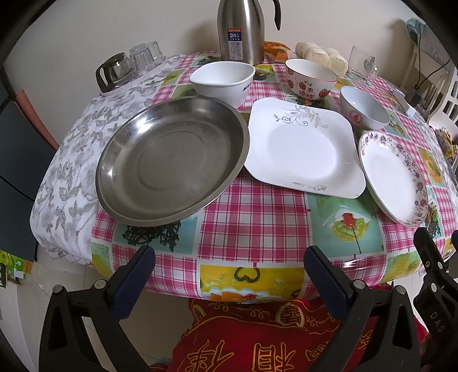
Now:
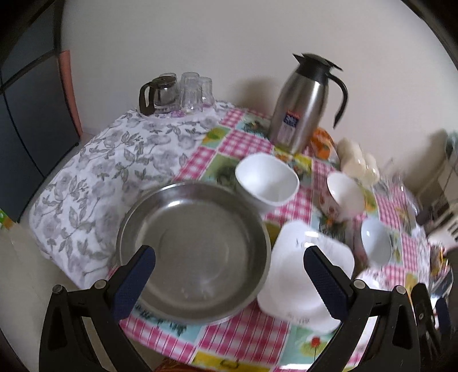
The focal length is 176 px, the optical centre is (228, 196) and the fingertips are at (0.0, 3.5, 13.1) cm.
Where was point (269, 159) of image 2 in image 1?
[223, 62]
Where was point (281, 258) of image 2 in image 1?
[264, 133]
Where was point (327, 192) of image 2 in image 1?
[290, 71]
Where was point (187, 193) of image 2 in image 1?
[153, 116]
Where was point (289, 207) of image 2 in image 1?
[258, 97]
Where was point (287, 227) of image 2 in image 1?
[258, 102]
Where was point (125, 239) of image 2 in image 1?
[104, 177]
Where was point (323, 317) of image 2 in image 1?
[342, 181]
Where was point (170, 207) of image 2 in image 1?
[141, 134]
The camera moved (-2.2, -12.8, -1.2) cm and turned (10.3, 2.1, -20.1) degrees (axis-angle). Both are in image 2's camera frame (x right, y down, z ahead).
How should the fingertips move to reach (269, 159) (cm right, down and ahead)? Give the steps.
In image 1: (223, 62)
Lens distortion: too large to triangulate
Depth by eye ≈ 33.1 cm
Right of the camera ≈ 8.1 cm
Down from the camera ≈ -7.3 cm
From the fingertips = (right, down, depth) − fingertips = (8.1, -7.3, 33.1) − (0.0, 3.5, 13.1) = (8.1, -10.8, 20.0) cm
If I closed now, would that point be between the fingertips? no
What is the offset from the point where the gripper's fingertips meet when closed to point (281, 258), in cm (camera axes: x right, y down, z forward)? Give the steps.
In image 1: (264, 133)
Lens distortion: too large to triangulate
Depth by eye ≈ 26.7 cm
Right of the camera ≈ 8.8 cm
Down from the camera ≈ 10.2 cm
From the fingertips = (right, down, depth) − fingertips = (8.8, 10.2, 26.7) − (0.0, 3.5, 13.1) = (8.8, 6.7, 13.6) cm
If I closed now, would that point be between the fingertips? no
